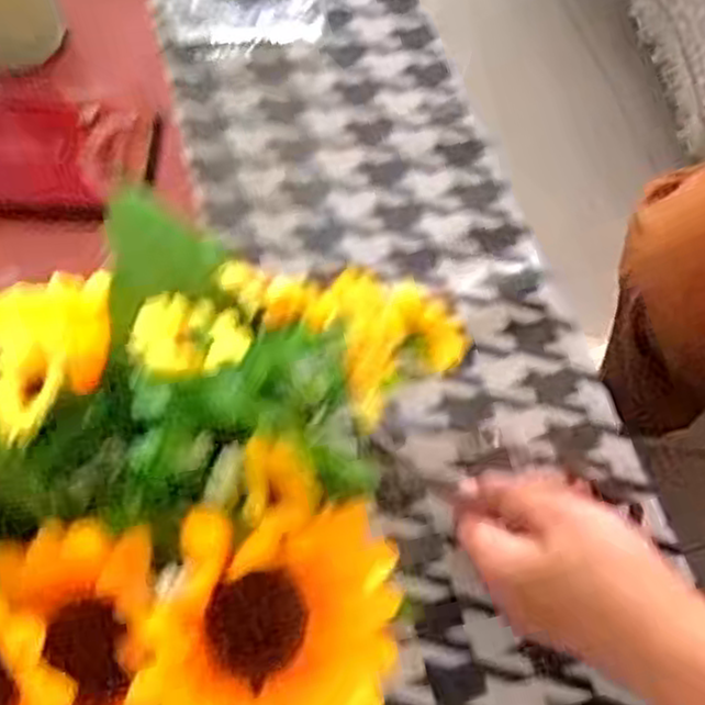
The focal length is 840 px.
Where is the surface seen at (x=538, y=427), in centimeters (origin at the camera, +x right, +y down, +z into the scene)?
(9.7, 3.9, 43.0)

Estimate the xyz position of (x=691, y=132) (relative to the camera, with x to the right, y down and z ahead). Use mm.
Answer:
(364, -237, 871)

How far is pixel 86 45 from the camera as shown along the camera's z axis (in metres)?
0.602

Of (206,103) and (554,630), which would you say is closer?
(554,630)

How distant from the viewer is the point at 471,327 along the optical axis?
451 mm

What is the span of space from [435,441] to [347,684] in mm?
180

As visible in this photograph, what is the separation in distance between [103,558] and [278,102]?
0.328 metres

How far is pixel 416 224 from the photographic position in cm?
47.9

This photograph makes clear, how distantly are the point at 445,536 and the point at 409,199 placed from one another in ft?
0.641

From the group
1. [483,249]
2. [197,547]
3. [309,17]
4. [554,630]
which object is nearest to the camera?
[197,547]

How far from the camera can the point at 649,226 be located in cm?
48.6

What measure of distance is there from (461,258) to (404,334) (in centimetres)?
17.9

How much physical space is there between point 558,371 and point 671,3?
622mm

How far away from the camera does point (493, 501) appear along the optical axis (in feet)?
1.251

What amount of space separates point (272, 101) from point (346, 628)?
34.5 cm

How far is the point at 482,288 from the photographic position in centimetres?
46.0

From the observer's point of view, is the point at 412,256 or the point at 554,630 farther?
the point at 412,256

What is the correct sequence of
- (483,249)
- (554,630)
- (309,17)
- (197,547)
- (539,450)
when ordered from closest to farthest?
(197,547) → (554,630) → (539,450) → (483,249) → (309,17)

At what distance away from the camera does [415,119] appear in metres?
0.503

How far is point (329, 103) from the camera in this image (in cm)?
51.2

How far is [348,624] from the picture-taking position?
0.875ft

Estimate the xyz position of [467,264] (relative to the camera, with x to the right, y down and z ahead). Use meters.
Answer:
(0.065, -0.050, 0.466)

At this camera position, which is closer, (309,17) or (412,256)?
(412,256)
